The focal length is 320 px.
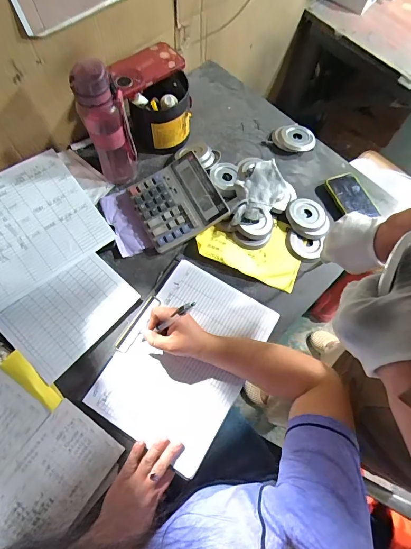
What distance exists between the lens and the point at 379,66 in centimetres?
103.6

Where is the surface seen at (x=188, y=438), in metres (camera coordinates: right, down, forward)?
(-0.028, 0.263, 0.510)

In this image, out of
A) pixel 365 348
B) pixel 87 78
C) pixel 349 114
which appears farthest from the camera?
pixel 349 114

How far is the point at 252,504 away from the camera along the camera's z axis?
0.392m

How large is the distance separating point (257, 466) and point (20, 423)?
1.489ft

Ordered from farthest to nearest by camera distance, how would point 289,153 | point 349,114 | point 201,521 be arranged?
point 349,114 > point 289,153 > point 201,521

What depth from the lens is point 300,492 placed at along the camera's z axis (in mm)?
350

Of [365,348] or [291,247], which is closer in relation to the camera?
[365,348]

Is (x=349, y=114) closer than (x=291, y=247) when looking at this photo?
No

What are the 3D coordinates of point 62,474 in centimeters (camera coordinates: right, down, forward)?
(-22.1, 30.8, 49.0)

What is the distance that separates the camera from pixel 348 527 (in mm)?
317

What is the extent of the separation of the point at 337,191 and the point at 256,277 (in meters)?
0.283

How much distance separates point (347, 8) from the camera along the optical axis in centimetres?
118.3

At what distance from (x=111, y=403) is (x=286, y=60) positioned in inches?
54.94

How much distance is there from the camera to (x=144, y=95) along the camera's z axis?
2.281 feet

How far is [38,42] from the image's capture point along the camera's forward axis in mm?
533

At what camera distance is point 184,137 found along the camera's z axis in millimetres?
724

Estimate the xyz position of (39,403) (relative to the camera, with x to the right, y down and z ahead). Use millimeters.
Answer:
(-275, 213, 527)

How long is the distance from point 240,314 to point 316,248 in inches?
8.46

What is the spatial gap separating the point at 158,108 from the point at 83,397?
0.552 meters

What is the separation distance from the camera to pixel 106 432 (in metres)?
0.516

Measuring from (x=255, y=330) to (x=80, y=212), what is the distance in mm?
407
